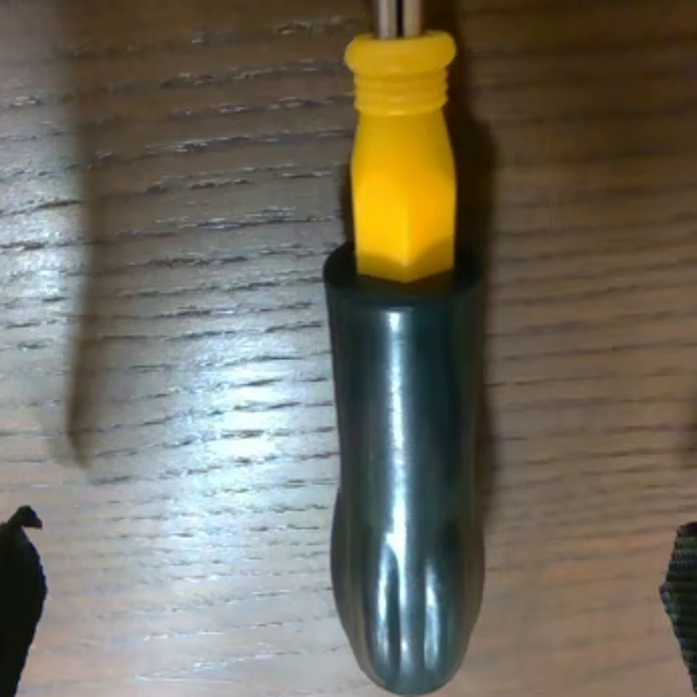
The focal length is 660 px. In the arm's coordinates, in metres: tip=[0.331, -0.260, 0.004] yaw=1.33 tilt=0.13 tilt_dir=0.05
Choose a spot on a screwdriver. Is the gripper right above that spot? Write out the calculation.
Screwdriver: at (403, 441)
Going straight down, the gripper lands at: (346, 577)
Error right in the image ≈ 0.007 m
Error up in the image ≈ 0.026 m
Image right, in the arm's axes = (cos(yaw), sin(yaw)) = (cos(1.33), sin(1.33)) = (0.238, 0.971)
Image up, in the arm's axes = (-sin(yaw), cos(yaw)) = (-0.971, 0.238)
Move = error right × image right + error up × image up = 0.007 × (0.238, 0.971) + 0.026 × (-0.971, 0.238) = (-0.024, 0.013) m
Goal = tip + move = (0.331, -0.260) + (-0.024, 0.013) = (0.307, -0.247) m
Length of the move = √((-0.024)² + 0.013²) = 0.027 m
Lined up (within 0.02 m)? 0.027 ≥ 0.02, so no
